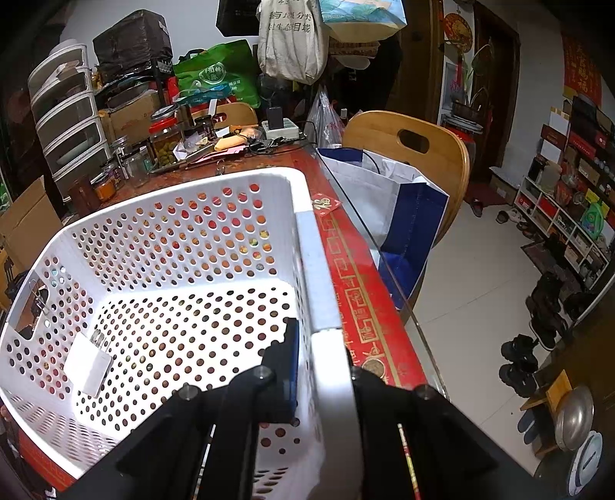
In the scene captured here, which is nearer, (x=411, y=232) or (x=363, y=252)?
(x=363, y=252)

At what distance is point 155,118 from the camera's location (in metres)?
0.529

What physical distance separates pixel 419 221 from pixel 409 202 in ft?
0.174

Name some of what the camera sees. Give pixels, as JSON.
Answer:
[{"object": "white plug", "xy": [88, 365]}, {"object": "white perforated basket", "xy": [315, 262]}]

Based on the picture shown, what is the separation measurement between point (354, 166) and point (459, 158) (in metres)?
0.266

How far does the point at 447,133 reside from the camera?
44.3cm

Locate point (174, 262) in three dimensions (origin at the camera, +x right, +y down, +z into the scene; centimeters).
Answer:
(-16.6, -0.1, 26.6)

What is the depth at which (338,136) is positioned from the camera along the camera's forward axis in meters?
0.855

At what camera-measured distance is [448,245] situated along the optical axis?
149.6 centimetres

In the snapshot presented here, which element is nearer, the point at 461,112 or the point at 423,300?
the point at 423,300

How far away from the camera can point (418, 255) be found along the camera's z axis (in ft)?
1.828

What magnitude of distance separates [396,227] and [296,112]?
84.8 centimetres

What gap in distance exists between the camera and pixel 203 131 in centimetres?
65.1

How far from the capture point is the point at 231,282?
289 mm

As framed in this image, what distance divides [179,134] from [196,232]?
1.899 feet

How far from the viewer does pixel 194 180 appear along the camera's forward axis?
0.553m

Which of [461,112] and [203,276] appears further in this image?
[461,112]

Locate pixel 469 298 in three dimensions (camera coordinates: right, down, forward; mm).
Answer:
(994, 213, 1175)
